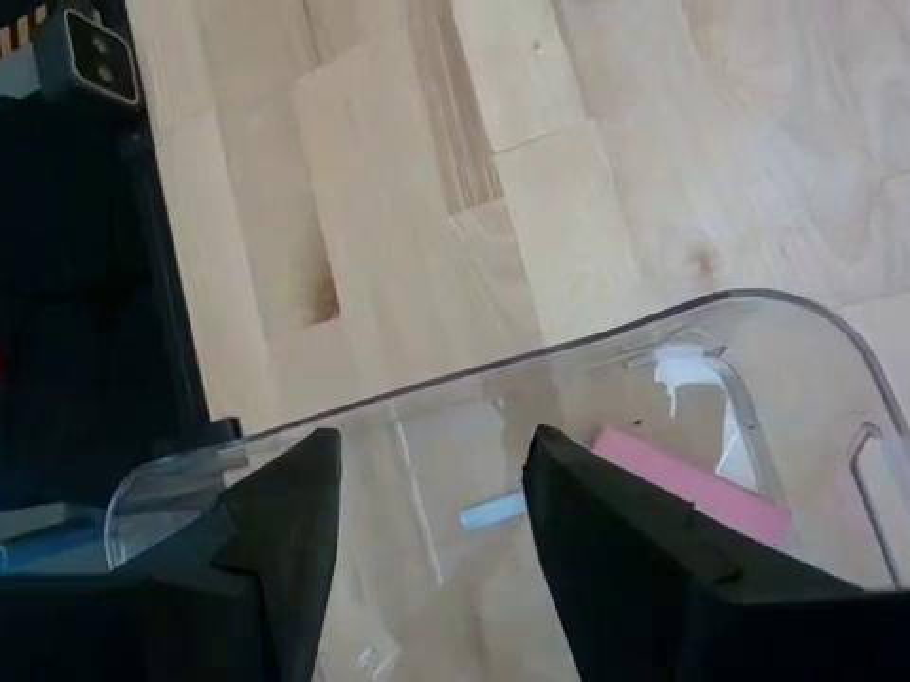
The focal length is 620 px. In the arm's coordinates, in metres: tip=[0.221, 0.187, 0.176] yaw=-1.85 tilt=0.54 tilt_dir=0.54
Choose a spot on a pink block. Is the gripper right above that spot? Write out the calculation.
Pink block: at (747, 512)
Going straight down, the gripper lands at: (568, 387)
Offset right in the picture: about 0.073 m
Offset up in the picture: about -0.050 m
Picture right, in the arm's axes = (cos(yaw), sin(yaw)) = (cos(-1.85), sin(-1.85)) = (-0.276, -0.961)
Picture up, in the arm's axes = (-sin(yaw), cos(yaw)) = (0.961, -0.276)
Move = offset right * picture right + offset up * picture up = 0.073 * (-0.276, -0.961) + (-0.050) * (0.961, -0.276) = (-0.068, -0.056) m
Goal = tip + move = (0.221, 0.187) + (-0.068, -0.056) = (0.153, 0.131) m
Distance to move = sqrt((-0.068)^2 + (-0.056)^2) = 0.088 m
Lined up (within 0.02 m)? 0.088 >= 0.02, so no
